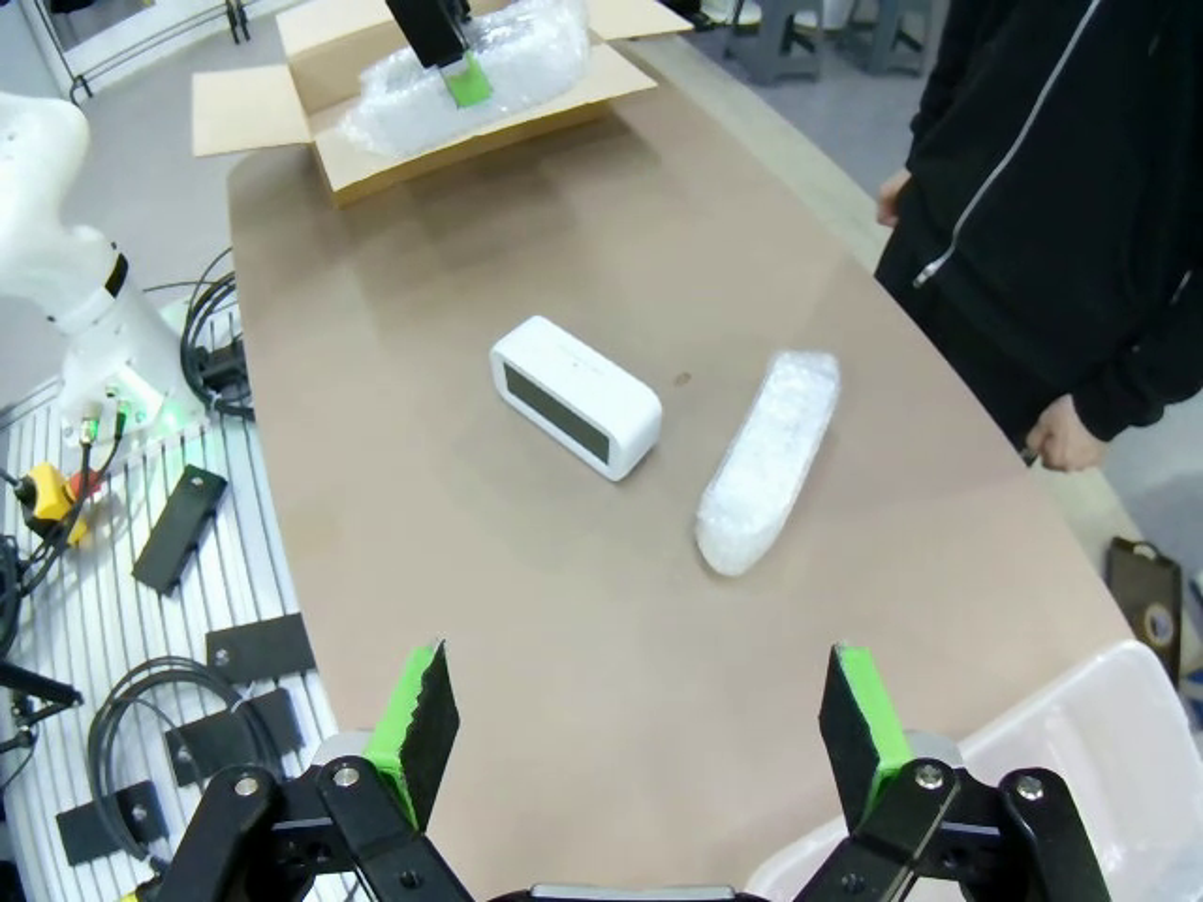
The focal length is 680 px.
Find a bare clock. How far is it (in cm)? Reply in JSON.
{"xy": [574, 395], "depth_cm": 48.0}
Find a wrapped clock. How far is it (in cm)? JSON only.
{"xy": [769, 461], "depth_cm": 44.2}
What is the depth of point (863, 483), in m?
0.52
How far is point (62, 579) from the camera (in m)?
0.63
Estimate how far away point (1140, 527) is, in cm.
154.0
